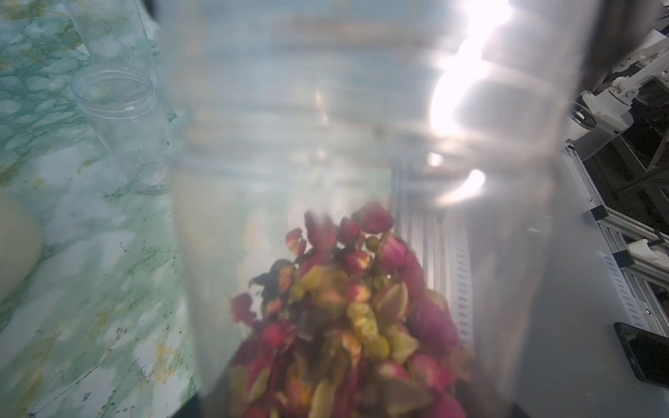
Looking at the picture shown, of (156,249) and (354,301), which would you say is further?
(156,249)

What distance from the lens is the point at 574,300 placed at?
42.4 cm

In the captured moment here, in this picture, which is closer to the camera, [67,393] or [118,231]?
[67,393]

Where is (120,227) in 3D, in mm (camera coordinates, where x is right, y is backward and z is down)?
(-238, -247, 30)

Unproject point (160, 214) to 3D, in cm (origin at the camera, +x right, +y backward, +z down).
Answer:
(-21.1, -26.5, 1.9)

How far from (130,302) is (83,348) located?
1.53 inches

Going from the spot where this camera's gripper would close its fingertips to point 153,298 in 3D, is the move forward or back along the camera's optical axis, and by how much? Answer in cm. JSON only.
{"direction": "forward", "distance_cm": 13.1}

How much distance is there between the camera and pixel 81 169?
26.0cm

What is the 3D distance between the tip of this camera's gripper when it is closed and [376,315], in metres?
0.045

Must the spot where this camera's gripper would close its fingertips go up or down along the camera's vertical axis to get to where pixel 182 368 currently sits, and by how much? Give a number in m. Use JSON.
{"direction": "down", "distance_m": 0.093}

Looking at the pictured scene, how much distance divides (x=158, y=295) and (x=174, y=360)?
0.059 metres

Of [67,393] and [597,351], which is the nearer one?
[67,393]

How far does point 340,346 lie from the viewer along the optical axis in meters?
0.075

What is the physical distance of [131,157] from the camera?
0.285 meters

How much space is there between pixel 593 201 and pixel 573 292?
351 mm

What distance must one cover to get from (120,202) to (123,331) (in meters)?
0.127

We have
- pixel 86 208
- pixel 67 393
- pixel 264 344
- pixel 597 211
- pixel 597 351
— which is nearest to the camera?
pixel 264 344

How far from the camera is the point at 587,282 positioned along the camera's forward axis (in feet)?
1.511

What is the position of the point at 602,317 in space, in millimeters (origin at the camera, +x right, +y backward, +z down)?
(465, -424, 208)

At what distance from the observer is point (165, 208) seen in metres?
0.270

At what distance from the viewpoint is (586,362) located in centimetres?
36.2

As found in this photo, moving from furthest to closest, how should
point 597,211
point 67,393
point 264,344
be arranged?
1. point 597,211
2. point 67,393
3. point 264,344

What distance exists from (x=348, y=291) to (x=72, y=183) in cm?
34.9

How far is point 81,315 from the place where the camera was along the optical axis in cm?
20.5

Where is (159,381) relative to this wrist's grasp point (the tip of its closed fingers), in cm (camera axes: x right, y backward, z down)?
(-16.0, -10.5, 9.8)

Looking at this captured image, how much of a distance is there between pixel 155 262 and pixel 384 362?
28.3cm

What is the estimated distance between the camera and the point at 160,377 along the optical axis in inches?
7.95
